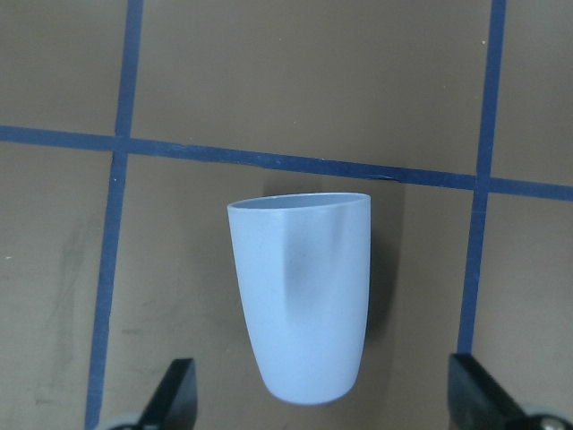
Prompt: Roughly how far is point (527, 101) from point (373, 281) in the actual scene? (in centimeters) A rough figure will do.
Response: My estimate is 16 cm.

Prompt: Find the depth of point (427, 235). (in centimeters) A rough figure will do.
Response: About 27 cm from the camera.

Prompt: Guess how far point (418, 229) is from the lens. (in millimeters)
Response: Roughly 273 mm from the viewpoint.

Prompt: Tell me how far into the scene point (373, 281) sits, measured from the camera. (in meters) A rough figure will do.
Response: Estimated at 0.27 m.

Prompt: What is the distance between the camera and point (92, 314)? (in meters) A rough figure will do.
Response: It's about 0.27 m away.

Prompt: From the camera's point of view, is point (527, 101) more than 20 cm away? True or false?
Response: true

